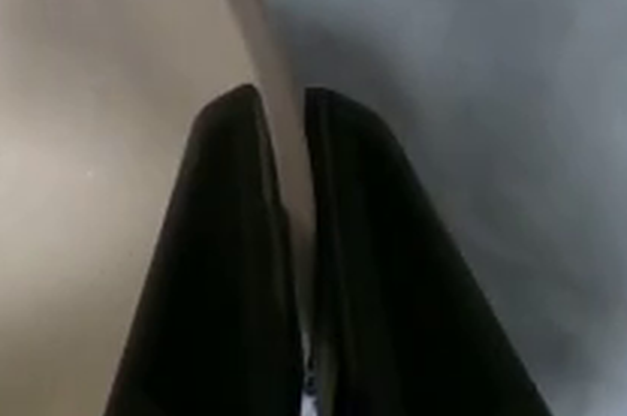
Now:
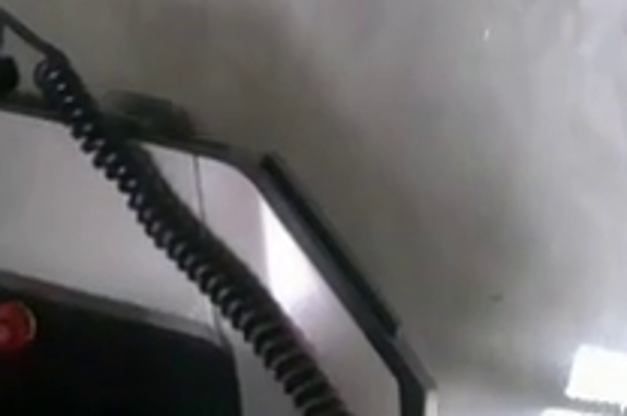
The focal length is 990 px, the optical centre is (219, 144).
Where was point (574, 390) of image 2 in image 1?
out of view
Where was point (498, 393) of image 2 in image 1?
out of view
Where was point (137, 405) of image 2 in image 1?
out of view
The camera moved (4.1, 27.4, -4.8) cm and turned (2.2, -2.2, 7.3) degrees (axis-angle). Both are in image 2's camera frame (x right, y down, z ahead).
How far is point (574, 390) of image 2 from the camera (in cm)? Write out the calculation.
In image 1: out of view, so can't triangulate
Depth ≈ 72.0 cm
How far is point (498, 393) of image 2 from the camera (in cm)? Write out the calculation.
In image 1: out of view, so can't triangulate
Depth ≈ 73.5 cm
